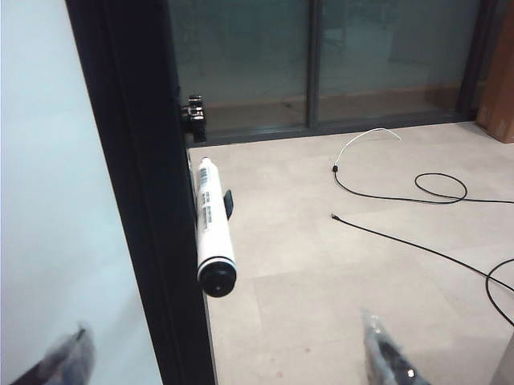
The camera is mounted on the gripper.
**what's the side-to-side gap from the fingers to the pen
Measure in cm.**
Roughly 1.7 centimetres left for the pen.

